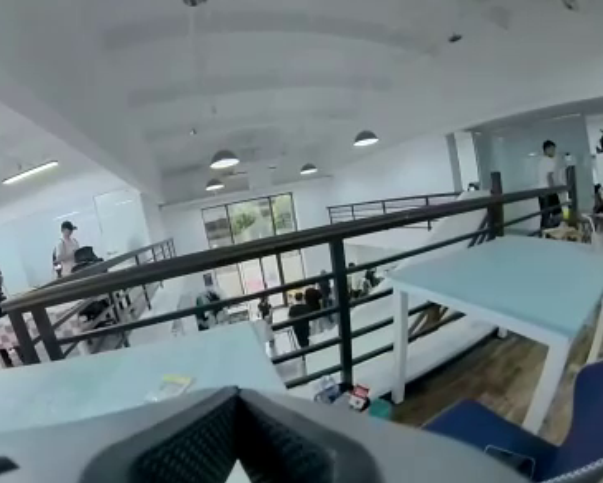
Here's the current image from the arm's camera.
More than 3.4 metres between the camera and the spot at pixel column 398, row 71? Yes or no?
Yes.
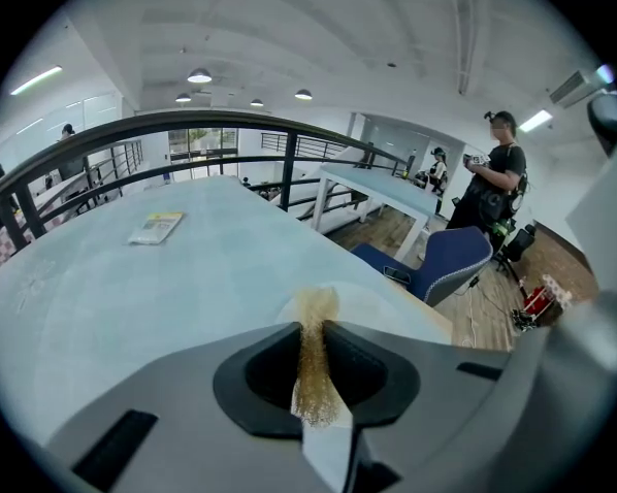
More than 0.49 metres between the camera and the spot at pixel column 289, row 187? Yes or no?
Yes.
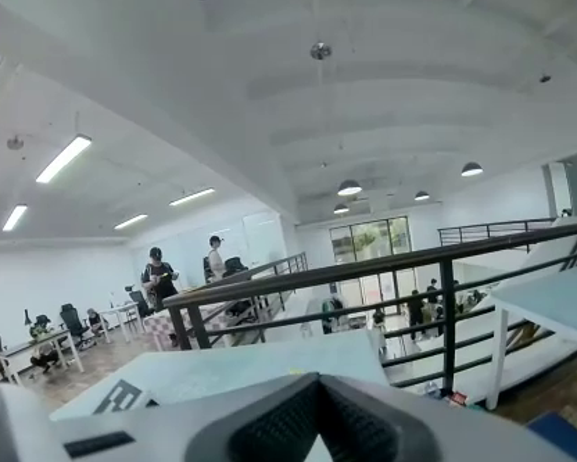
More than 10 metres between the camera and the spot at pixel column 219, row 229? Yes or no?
No.
